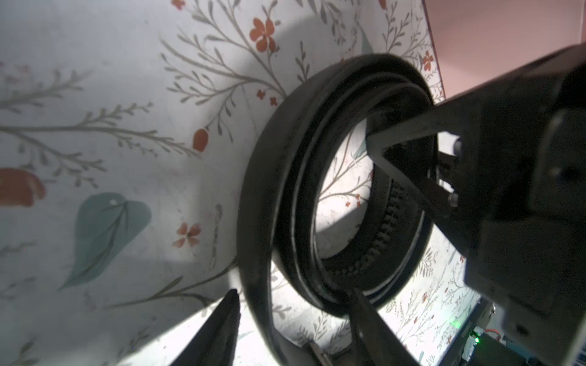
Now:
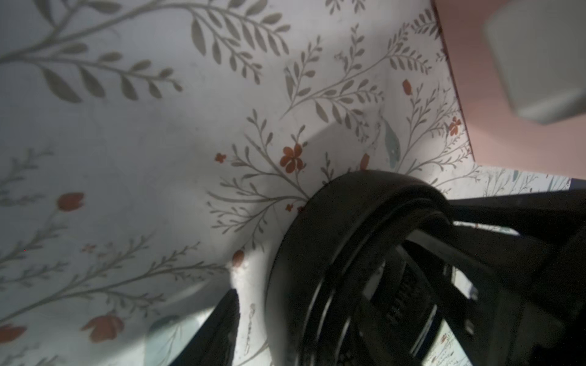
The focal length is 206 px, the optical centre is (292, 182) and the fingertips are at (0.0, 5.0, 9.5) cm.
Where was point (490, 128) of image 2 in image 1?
[460, 63]
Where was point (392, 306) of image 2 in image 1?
[379, 232]
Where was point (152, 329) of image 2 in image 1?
[86, 205]
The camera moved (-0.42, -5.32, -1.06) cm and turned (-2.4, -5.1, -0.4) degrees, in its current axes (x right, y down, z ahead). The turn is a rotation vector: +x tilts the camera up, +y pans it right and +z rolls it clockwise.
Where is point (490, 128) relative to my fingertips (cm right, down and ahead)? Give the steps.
In image 1: (460, 63)
Lens distortion: small
With the camera's turn undone = (460, 63) rotated by (2.4, 5.1, 0.4) degrees = (499, 42)
Disparity in y = 42 - 128 = -86 px
Pixels from centre = 42 - 182 = -140 px
Depth = (focal length × move down - pixels from centre × move ahead) / disparity = (206 × (-5.32) - (-140) × (-1.06)) / (-86) = (-1095.92 - 148.4) / (-86) = -1244.32 / (-86) = 14.5 cm
Right of the camera ≈ 14.0 cm
Down from the camera ≈ -3.6 cm
From the fingertips = (right, down, depth) - fingertips = (14.0, -3.6, 14.5) - (0.0, 5.0, 9.5) = (14.0, -8.6, 5.0) cm
Between the fingers? no
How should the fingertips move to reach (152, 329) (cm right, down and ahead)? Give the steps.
In image 1: (86, 205)
Lens distortion: small
With the camera's turn undone = (86, 205) rotated by (2.4, 5.1, 0.4) degrees = (120, 194)
Disparity in y = 194 - 329 = -135 px
Pixels from centre = 194 - 182 = 12 px
Depth = (focal length × move down - pixels from centre × move ahead) / disparity = (206 × (-5.32) - 12 × (-1.06)) / (-135) = (-1095.92 - (-12.72)) / (-135) = -1083.2 / (-135) = 8.0 cm
Right of the camera ≈ -5.5 cm
Down from the camera ≈ 5.4 cm
From the fingertips = (right, down, depth) - fingertips = (-5.5, 5.4, 8.0) - (0.0, 5.0, 9.5) = (-5.5, 0.4, -1.5) cm
Between the fingers? no
